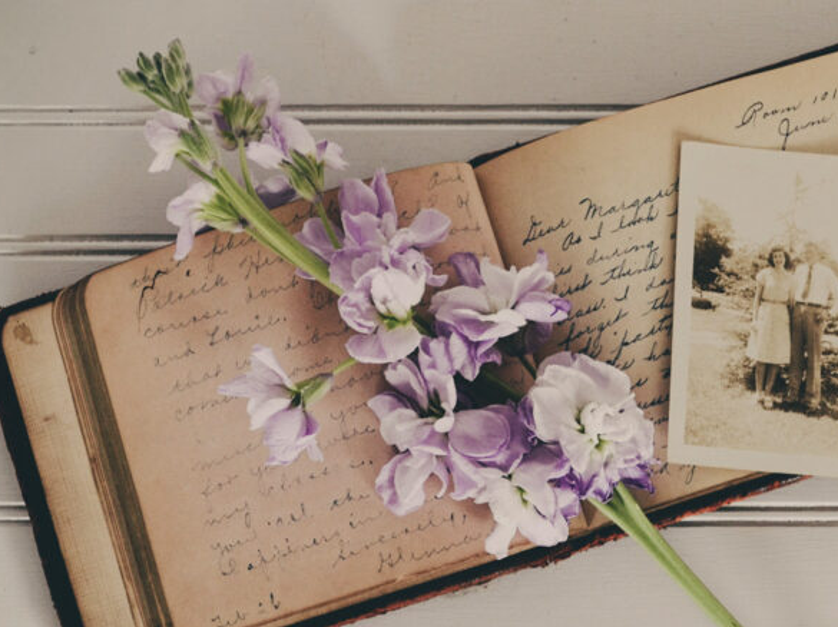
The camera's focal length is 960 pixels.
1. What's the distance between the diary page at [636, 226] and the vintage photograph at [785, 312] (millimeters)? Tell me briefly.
About 50 millimeters, straight-line.
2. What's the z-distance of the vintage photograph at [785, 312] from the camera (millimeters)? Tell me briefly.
It's 278 millimeters away.
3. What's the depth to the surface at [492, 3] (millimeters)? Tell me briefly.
It's 301 millimeters away.
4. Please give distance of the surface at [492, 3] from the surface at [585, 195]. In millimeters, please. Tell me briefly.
That's roughly 73 millimeters.
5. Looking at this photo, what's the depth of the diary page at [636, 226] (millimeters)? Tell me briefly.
279 millimeters from the camera.
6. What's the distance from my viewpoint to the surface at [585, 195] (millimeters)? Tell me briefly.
Maybe 278 millimeters.
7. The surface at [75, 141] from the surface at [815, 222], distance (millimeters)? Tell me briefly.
approx 228 millimeters
